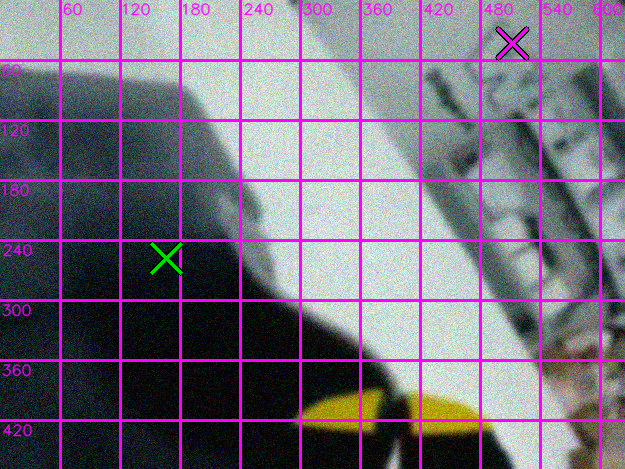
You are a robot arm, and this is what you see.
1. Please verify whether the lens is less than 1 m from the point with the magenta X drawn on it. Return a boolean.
False
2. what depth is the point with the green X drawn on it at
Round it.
0.2 m.
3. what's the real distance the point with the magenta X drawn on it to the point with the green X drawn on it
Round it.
2.7 m.
